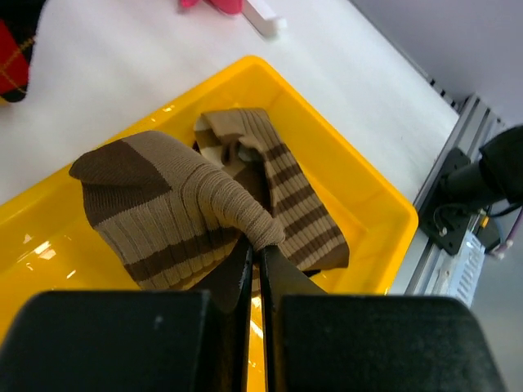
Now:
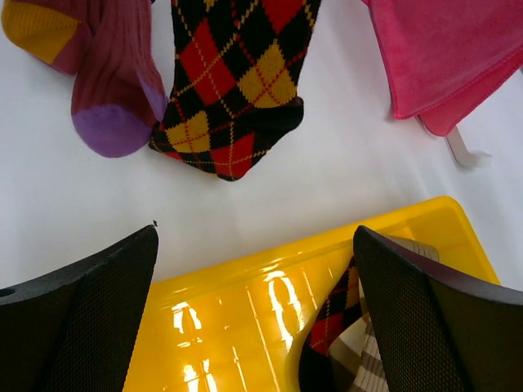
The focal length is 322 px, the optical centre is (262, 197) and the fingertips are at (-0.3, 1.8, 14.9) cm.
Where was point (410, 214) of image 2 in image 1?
[220, 80]
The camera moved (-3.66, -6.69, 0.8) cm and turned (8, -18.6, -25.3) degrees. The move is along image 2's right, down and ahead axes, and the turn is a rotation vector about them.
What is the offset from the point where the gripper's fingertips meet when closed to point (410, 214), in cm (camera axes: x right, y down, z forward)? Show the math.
Match in image 1: (220, 80)
Lens distortion: small
Without the rotation = (220, 80) rotated by (-8, 18.6, 25.3) degrees = (366, 141)
Parallax in y = 141 - 214 = -73 px
Pixels from centre = 141 - 197 = -56 px
Depth = (focal length × move down - pixels from centre × move ahead) / parallax = (322 × (-6.69) - (-56) × 0.8) / (-73) = (-2154.18 - (-44.8)) / (-73) = -2109.38 / (-73) = 28.9 cm
Right of the camera = (x - centre x) × depth / focal length = (410 - 262) × 28.9 / 322 = 13.3 cm
Down from the camera = (y - centre y) × depth / focal length = (214 - 197) × 28.9 / 322 = 1.5 cm
Offset = (right, down, depth) - fingertips = (13.3, 1.5, 28.9) - (-0.3, 1.8, 14.9) = (13.6, -0.3, 14.0) cm
Is that point where the fingertips would close? no
